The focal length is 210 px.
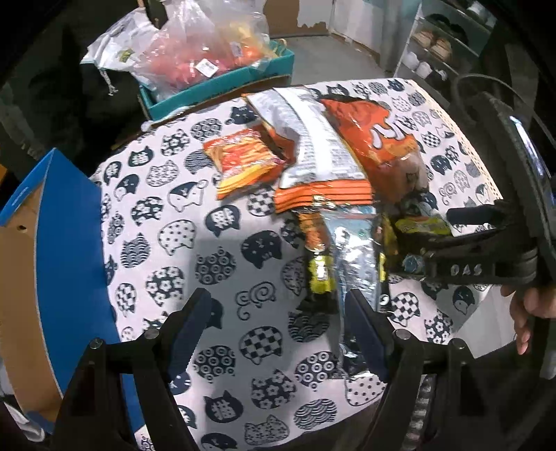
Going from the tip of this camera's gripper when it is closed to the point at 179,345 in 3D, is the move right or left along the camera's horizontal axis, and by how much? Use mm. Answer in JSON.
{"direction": "left", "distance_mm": 39}

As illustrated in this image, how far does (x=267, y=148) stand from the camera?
0.202 metres

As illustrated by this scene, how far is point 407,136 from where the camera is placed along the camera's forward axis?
190 mm

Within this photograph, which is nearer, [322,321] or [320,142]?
[320,142]

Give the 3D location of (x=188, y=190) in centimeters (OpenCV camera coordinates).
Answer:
(-10.1, -4.9, 22.6)

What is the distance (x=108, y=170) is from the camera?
0.723 feet

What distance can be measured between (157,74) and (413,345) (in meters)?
0.520

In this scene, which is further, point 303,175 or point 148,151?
point 148,151

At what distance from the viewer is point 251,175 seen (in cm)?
19.3

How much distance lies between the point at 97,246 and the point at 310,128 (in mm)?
266

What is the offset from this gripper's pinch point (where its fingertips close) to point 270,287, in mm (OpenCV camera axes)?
(-6, 17, 70)

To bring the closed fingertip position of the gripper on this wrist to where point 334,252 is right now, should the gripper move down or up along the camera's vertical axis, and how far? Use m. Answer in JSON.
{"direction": "up", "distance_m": 0.022}

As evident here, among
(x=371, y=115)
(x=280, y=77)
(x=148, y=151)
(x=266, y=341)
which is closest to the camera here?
(x=266, y=341)

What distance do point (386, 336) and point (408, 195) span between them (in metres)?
0.177

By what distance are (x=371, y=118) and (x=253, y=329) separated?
25.6 centimetres

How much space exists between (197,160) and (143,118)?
20.14 inches

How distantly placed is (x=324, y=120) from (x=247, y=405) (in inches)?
10.43

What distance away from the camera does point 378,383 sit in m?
0.146

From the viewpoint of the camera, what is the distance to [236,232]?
217 millimetres

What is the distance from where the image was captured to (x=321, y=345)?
17.6cm

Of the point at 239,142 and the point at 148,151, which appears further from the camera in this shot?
the point at 148,151

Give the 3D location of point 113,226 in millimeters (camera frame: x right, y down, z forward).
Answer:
(-195, -9, 200)

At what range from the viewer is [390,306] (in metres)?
0.165

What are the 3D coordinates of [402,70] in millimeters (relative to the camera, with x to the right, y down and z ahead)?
(675, -878, 739)

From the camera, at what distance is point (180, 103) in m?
0.332

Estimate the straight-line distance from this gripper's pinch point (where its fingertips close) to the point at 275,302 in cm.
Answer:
7.1

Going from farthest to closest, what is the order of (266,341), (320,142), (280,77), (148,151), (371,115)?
1. (280,77)
2. (148,151)
3. (371,115)
4. (266,341)
5. (320,142)
